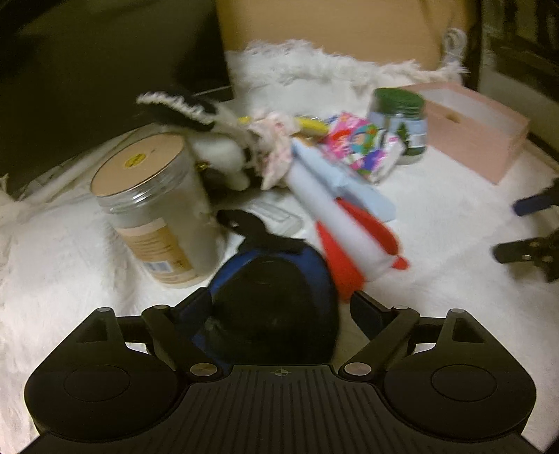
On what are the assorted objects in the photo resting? On a white surface
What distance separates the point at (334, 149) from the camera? 288 mm
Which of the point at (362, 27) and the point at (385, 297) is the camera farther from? The point at (362, 27)
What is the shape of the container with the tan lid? Cylindrical
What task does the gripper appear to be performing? The gripper appears to be approaching or grasping a dark, rounded object among assorted items.
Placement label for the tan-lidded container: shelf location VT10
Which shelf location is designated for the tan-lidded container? VT10
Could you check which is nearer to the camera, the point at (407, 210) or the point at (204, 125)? The point at (204, 125)
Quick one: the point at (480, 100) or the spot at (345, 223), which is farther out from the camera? The point at (480, 100)
